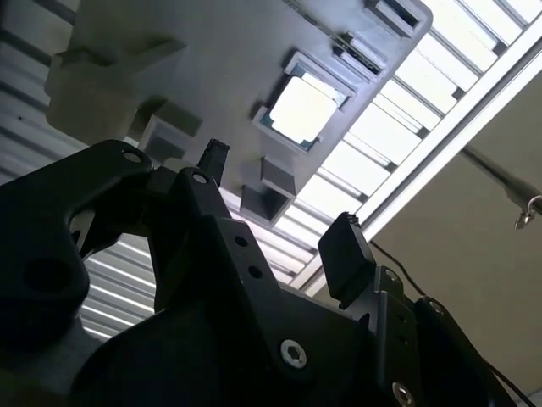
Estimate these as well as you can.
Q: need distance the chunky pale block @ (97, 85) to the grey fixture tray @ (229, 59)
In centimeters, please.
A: ~14.3 cm.
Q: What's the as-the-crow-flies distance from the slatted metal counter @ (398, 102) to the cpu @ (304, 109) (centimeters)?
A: ~8.4 cm.
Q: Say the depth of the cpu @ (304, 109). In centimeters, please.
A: ~25.8 cm.
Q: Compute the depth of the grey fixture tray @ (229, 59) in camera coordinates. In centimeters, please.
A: ~25.3 cm.
